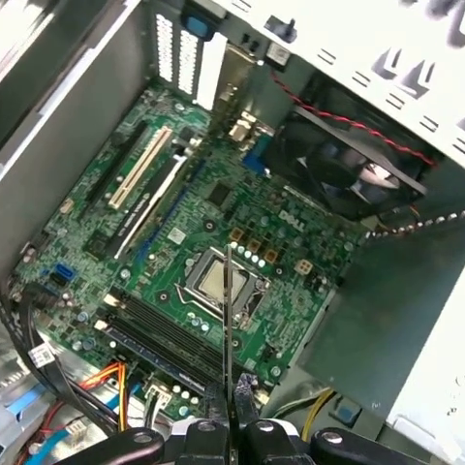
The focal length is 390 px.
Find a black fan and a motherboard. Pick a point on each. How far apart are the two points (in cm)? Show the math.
Black fan: at (360, 178), depth ~ 25.7 cm
Motherboard: at (199, 188), depth ~ 35.0 cm
Offset across the image ~ 11.0 cm
Depth offset = 35.0 - 25.7 = 9.3 cm
Distance = sqrt(offset across the image**2 + depth offset**2) = sqrt(11.0**2 + 9.3**2) = 14.4 cm
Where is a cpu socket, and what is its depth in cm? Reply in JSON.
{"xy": [205, 276], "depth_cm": 33.6}
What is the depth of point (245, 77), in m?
0.275
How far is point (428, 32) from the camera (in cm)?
40.1
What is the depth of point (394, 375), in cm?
21.2
